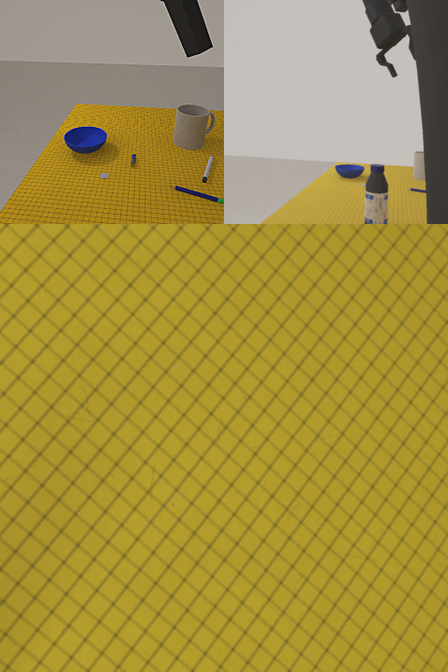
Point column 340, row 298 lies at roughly 23.3 in from the camera.
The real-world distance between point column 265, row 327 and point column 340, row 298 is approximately 2.1 in.
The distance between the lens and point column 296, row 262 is 22.9 in.
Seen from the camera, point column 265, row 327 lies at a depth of 22.5 in.
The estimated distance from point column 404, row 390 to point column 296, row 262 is 3.9 in.
